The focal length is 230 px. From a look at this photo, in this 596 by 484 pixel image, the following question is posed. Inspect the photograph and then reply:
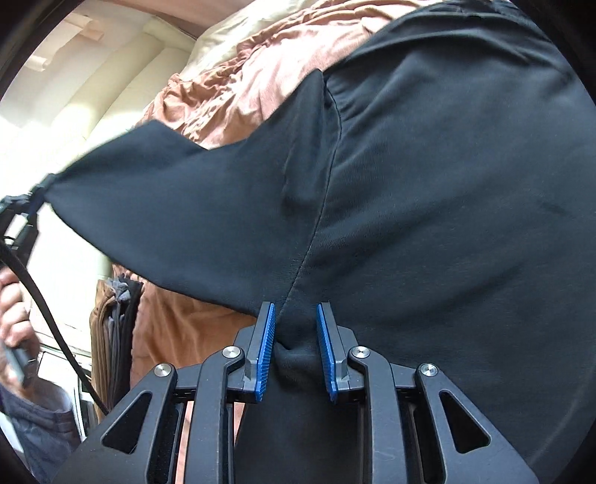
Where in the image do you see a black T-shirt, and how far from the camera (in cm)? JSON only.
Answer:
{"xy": [428, 186], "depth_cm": 11.8}

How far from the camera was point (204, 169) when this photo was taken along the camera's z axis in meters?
0.201

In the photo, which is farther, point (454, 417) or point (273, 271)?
point (273, 271)

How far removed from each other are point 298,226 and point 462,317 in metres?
0.116

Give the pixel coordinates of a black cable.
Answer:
(48, 317)

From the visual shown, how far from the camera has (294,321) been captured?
0.447 ft

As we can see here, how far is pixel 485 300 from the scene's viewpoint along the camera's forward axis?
88 millimetres

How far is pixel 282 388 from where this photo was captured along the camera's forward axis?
12.4cm

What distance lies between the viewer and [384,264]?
12.6 cm

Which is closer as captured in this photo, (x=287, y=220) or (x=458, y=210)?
(x=458, y=210)

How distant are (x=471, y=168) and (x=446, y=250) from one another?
5.3cm

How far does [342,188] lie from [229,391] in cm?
12.7

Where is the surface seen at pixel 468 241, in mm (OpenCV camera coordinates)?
(91, -5, 101)

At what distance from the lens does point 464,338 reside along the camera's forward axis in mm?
90

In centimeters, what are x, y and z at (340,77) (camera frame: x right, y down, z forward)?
(4.2, -16.6, 18.1)

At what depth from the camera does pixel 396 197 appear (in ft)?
0.417

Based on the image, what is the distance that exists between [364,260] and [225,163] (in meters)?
0.153

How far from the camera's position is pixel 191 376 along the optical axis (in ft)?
0.219

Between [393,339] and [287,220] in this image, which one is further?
[287,220]
